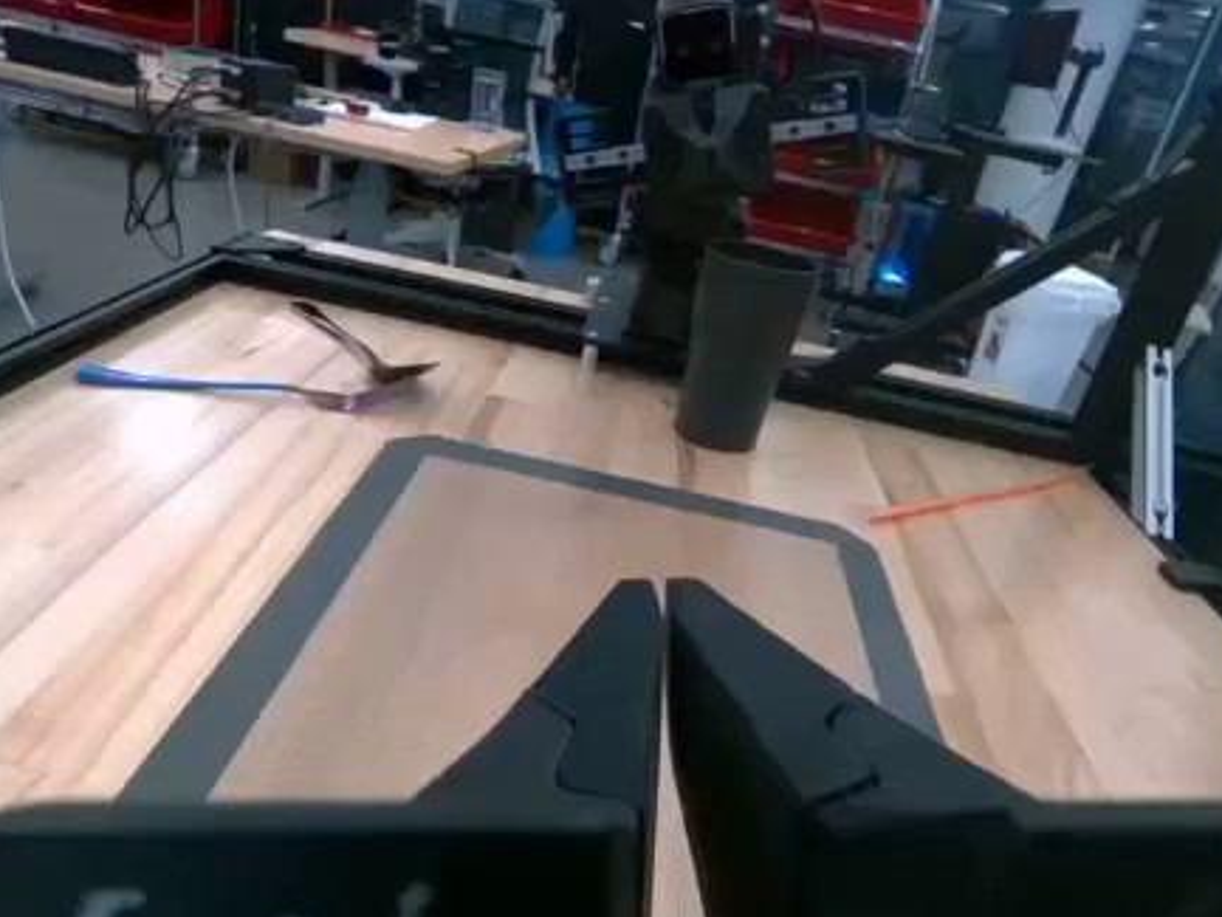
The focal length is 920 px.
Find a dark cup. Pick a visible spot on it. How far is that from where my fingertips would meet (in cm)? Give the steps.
Where the fingertips would meet: pixel (668, 629), depth ≈ 11.0 cm
Dark cup: pixel (754, 289), depth ≈ 58.3 cm
Ahead = object depth − fingertip depth = 58.3 − 11.0 = 47.3 cm
Right of the fingertips ≈ 9.9 cm
Down from the fingertips ≈ -13.4 cm
Distance = √(ahead² + right² + down²) = √(47.3² + 9.9² + (-13.4)²) = 50.1 cm
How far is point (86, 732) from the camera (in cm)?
31.0
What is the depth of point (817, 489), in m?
0.61
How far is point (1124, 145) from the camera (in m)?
3.83
